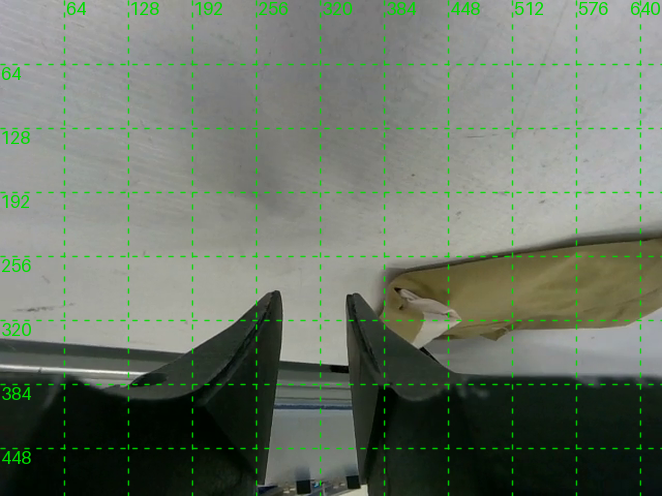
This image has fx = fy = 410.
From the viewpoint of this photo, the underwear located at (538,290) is 23 cm away.
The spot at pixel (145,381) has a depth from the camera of 7 cm.
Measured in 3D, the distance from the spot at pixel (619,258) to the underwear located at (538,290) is 4 cm.
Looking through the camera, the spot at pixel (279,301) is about 14 cm away.
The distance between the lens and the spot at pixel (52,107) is 12 cm.
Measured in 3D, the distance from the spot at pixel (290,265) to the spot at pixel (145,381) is 13 cm.
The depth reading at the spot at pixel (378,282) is 22 cm.
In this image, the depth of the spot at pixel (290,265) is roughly 20 cm.
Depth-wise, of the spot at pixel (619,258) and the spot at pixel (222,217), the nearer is the spot at pixel (222,217).
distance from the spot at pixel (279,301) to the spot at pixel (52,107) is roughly 9 cm
